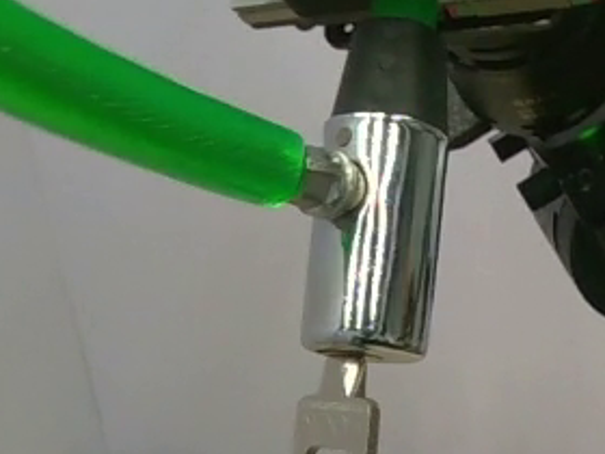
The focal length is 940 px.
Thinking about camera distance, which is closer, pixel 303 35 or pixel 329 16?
pixel 329 16

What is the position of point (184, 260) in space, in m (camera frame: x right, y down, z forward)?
(-0.096, 0.031, 0.853)

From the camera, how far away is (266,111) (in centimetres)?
77.4

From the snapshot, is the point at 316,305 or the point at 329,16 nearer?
the point at 316,305

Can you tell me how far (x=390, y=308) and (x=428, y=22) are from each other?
0.056 metres

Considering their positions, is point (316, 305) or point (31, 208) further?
point (31, 208)

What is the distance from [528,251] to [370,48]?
1.937 feet

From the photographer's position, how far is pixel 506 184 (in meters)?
0.721

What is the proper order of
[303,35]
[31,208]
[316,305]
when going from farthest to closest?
[31,208] → [303,35] → [316,305]

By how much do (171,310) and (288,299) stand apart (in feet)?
0.369

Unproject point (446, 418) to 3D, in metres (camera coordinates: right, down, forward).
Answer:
(0.126, 0.170, 0.817)

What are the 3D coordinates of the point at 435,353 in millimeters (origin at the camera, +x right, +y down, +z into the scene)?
(114, 108, 798)

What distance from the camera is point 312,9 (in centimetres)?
19.1

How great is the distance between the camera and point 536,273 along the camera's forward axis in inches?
29.06

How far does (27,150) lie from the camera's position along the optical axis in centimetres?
85.9

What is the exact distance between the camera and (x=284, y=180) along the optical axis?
14.2 centimetres

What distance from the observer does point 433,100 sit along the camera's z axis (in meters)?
0.165

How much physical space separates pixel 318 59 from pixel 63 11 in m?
0.205

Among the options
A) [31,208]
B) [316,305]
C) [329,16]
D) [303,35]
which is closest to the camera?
[316,305]

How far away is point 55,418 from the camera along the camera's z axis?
89.2 cm

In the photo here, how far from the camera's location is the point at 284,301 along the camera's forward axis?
83.2 centimetres

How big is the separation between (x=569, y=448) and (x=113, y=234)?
1.435 ft

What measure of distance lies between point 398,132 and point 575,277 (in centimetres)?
15.0
